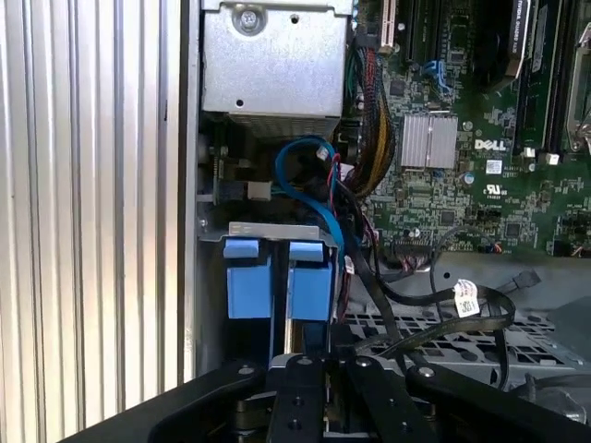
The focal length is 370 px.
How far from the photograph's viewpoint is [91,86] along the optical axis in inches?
12.70

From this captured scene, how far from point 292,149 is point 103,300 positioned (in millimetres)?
241

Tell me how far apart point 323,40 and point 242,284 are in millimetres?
119

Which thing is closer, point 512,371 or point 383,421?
point 383,421

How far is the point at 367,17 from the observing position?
29.0cm

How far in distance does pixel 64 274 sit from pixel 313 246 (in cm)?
28.3

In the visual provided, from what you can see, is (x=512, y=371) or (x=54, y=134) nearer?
(x=512, y=371)

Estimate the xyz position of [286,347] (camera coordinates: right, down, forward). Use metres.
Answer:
(-0.005, 0.064, 0.192)

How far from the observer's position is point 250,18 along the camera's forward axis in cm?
15.8

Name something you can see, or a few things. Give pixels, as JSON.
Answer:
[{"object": "blue cable", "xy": [322, 211]}]

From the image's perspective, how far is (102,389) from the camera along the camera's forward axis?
0.355m

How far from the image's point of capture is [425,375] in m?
0.101

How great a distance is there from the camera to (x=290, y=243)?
0.596ft

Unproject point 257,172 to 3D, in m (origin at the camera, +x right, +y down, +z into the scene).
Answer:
(-0.025, -0.035, 0.236)

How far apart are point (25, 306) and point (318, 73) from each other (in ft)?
1.175

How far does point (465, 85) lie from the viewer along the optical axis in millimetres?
297

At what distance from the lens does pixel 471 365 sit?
0.244 metres

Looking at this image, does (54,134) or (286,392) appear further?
(54,134)
